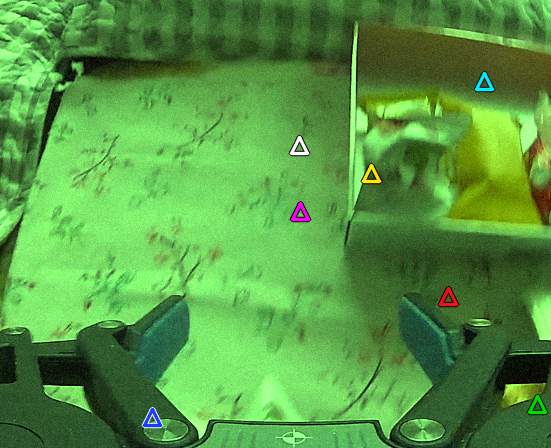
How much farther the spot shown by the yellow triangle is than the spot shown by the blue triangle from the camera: eighteen centimetres.
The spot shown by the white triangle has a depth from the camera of thirty-three centimetres.
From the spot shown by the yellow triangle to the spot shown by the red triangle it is ten centimetres.
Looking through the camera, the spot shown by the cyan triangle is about thirty-six centimetres away.
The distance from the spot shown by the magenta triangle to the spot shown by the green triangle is twenty-five centimetres.
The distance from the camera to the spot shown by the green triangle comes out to six centimetres.
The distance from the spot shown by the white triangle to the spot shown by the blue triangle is twenty-eight centimetres.
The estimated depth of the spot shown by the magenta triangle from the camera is thirty centimetres.
